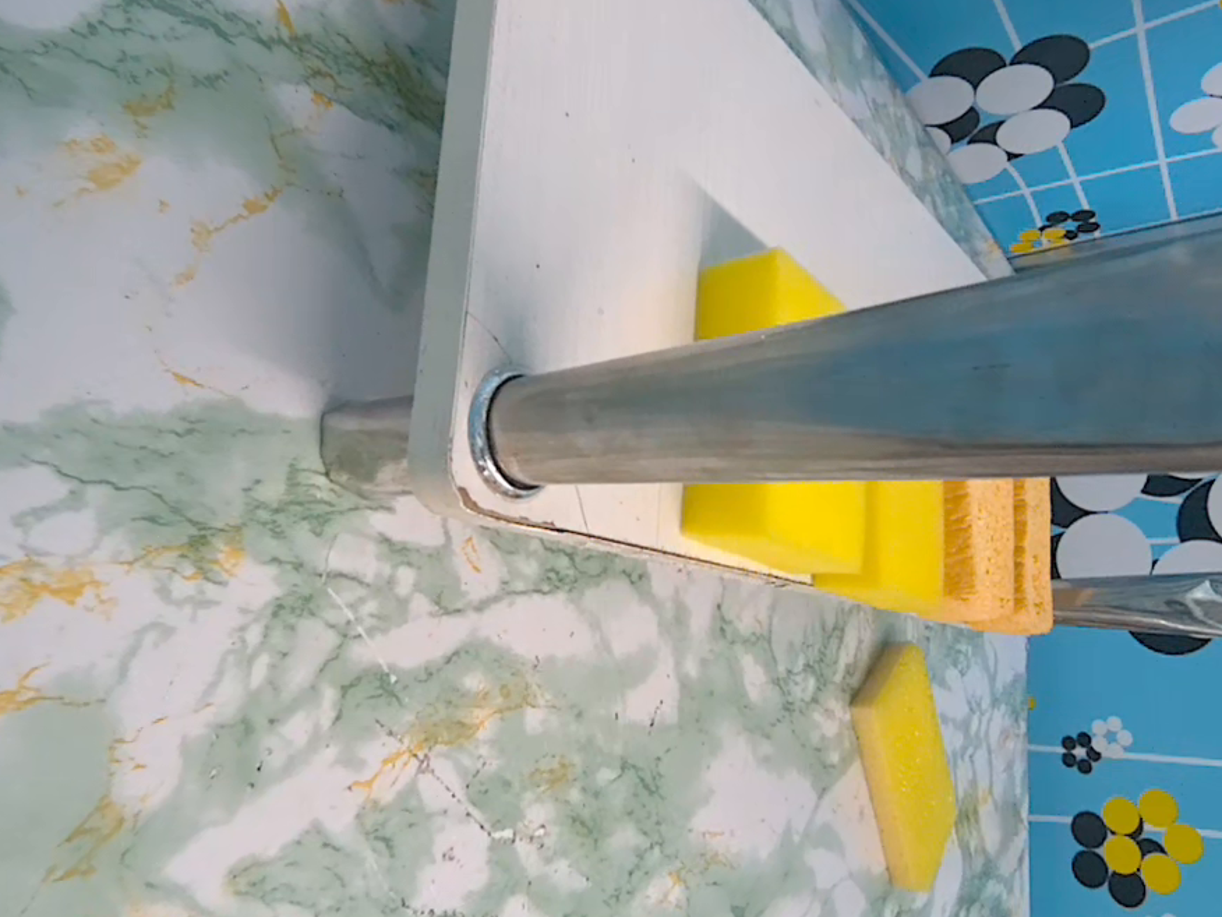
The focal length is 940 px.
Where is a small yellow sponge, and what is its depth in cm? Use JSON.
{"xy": [894, 706], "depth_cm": 52.6}
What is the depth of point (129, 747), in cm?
21.6
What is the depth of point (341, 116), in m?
0.276
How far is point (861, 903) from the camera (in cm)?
51.2
